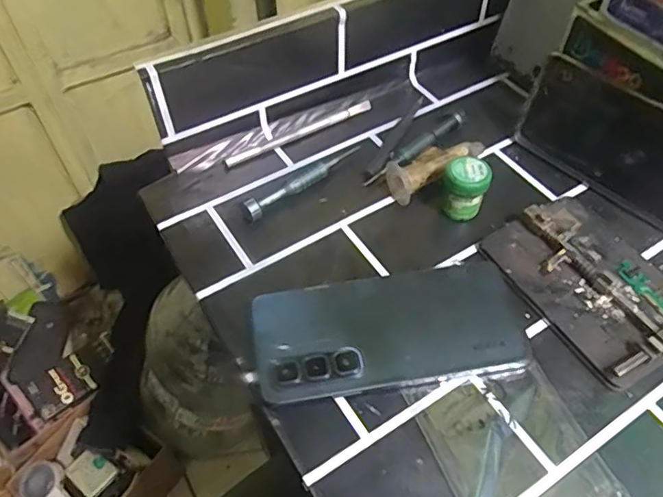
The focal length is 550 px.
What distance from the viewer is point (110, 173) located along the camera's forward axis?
1064mm

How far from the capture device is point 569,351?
0.345 meters

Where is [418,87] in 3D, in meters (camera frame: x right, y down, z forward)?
(0.082, -0.152, 0.516)

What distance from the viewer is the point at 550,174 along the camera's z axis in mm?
443

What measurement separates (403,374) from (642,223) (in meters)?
0.228

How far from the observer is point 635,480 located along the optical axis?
0.298m

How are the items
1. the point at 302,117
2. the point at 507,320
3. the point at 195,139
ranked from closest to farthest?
the point at 507,320, the point at 195,139, the point at 302,117

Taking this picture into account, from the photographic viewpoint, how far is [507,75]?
0.521 m

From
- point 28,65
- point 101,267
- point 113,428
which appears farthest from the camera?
point 101,267

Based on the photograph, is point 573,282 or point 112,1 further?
point 112,1

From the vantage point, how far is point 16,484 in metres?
0.904

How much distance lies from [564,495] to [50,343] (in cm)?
101.2

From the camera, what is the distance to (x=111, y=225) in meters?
1.128

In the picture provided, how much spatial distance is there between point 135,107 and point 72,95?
10.5 cm

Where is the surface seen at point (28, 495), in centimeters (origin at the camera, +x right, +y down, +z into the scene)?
(-50.0, 40.7, 90.4)

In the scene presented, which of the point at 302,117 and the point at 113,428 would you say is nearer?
the point at 302,117

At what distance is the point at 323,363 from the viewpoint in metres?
0.328

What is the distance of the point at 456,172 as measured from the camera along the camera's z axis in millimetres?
386

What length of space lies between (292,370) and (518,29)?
1.295 feet

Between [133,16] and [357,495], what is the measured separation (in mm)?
870

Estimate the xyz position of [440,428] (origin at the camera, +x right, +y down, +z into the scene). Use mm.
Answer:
(63, 104, 315)

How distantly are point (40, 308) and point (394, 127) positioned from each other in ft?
3.003
